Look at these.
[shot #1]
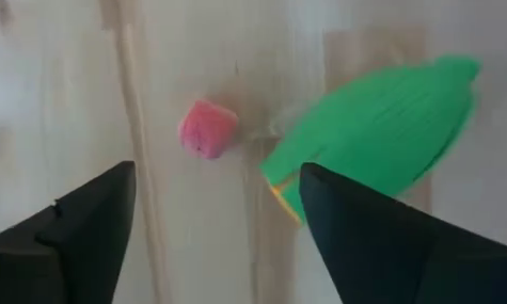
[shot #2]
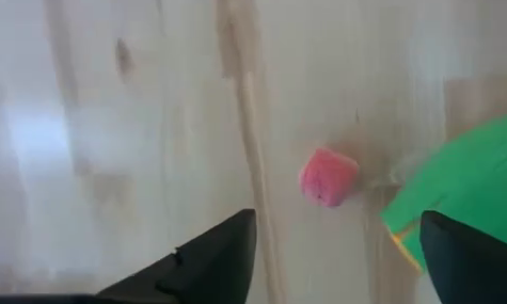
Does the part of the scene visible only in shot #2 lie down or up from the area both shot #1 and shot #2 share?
Up

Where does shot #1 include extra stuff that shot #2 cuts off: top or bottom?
Bottom

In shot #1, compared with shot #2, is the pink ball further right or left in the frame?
Left

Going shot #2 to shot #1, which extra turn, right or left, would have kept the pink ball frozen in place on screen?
Left

